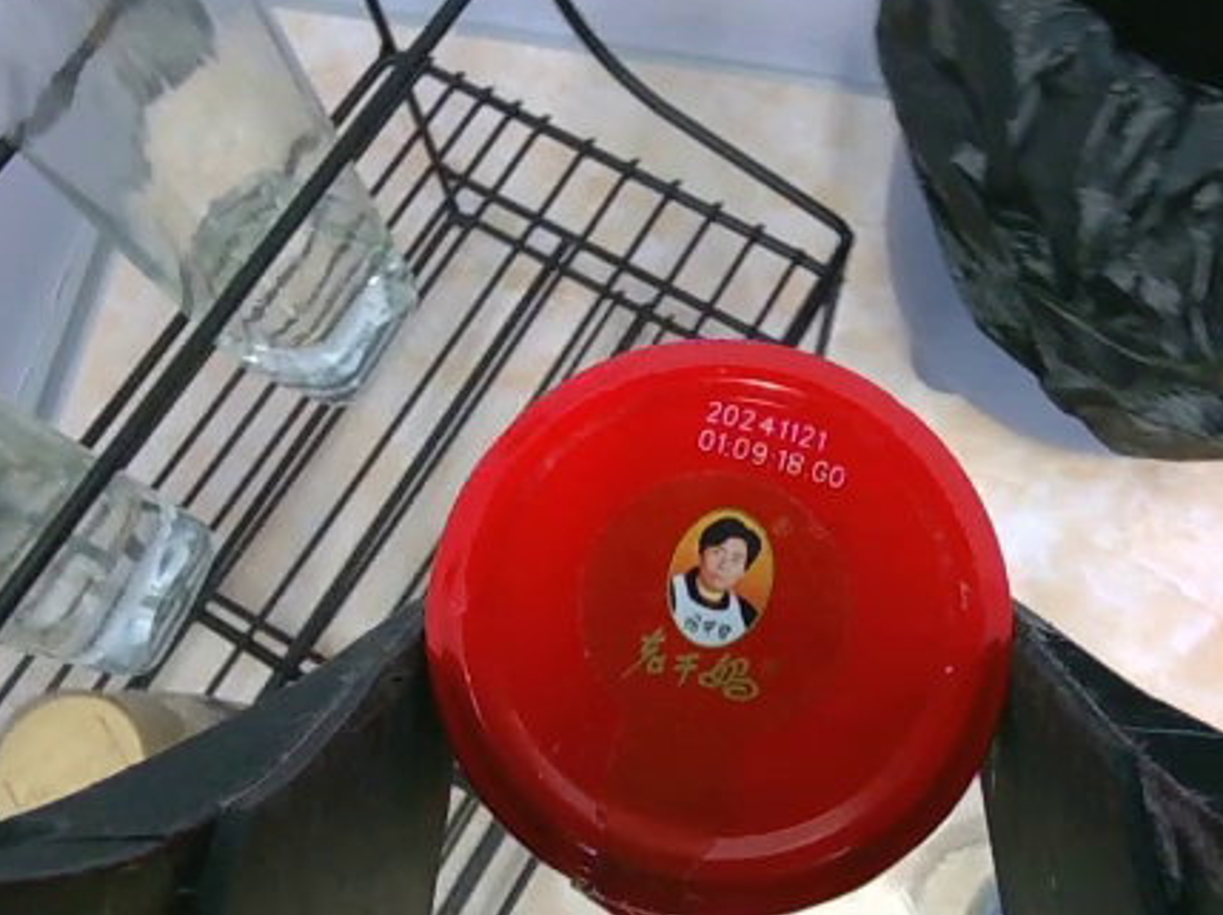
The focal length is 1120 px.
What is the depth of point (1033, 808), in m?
0.114
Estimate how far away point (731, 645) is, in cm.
12.2
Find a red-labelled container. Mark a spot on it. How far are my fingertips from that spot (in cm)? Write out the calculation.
Where the fingertips would meet: pixel (719, 627), depth ≈ 14.9 cm
Red-labelled container: pixel (719, 617), depth ≈ 12.2 cm
Ahead = object depth − fingertip depth = 12.2 − 14.9 = -2.7 cm
Right of the fingertips ≈ 0.0 cm
Down from the fingertips ≈ -0.5 cm
Straight-line distance = √(ahead² + right² + down²) = √((-2.7)² + 0.0² + (-0.5)²) = 2.7 cm
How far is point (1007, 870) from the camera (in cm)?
12.6
